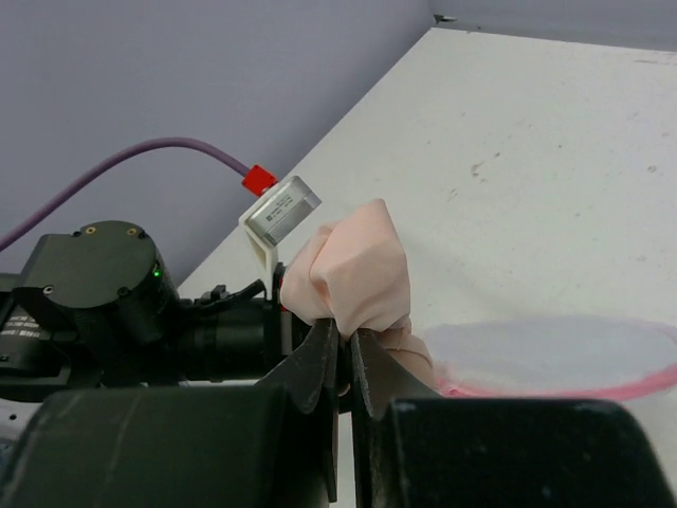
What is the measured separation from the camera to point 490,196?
489mm

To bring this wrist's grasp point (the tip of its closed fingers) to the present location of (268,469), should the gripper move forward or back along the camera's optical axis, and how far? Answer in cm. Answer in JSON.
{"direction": "back", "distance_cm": 11.6}

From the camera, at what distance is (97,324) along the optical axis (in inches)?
8.12

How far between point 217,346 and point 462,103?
50.9cm

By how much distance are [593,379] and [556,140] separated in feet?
0.931

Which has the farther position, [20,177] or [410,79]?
[410,79]

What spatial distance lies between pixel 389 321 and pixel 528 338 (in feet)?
0.998

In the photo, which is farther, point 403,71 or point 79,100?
point 403,71

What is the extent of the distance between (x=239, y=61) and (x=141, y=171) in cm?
22.3

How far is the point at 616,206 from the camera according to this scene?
0.409 metres

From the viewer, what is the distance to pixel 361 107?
72.0 cm

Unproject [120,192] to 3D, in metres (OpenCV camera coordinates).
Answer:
(-0.339, -0.102, 0.617)

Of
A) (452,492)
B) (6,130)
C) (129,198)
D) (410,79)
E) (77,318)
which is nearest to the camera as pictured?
(452,492)

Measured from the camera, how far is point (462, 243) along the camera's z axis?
473 millimetres

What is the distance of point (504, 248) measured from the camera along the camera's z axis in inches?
17.52

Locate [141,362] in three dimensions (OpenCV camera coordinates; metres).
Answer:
(-0.120, 0.059, 0.241)

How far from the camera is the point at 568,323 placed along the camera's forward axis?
37.3 centimetres

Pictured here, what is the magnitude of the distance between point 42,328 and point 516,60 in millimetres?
640

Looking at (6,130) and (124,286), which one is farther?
(6,130)

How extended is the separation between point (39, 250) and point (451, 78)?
0.604 m

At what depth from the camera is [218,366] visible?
0.854ft

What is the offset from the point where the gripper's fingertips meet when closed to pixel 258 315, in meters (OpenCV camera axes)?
(-0.055, 0.017, 0.115)

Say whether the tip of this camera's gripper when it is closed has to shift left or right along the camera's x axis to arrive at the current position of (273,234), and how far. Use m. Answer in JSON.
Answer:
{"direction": "left", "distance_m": 0.043}

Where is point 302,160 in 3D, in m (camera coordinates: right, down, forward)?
(-0.078, -0.173, 0.719)

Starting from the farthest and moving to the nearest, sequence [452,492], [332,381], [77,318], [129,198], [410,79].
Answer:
[410,79] > [129,198] > [77,318] > [332,381] > [452,492]

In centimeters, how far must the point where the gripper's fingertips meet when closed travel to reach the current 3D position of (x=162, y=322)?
13.7

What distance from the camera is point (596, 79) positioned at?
505 millimetres
